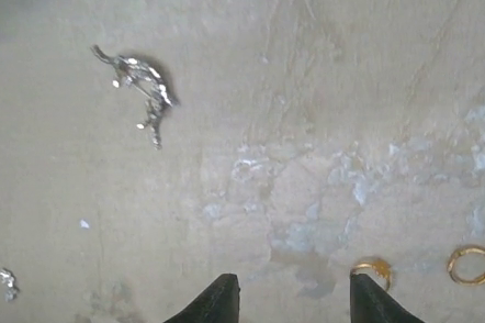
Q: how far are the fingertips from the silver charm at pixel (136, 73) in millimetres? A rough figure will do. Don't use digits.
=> One hundred forty-one millimetres.
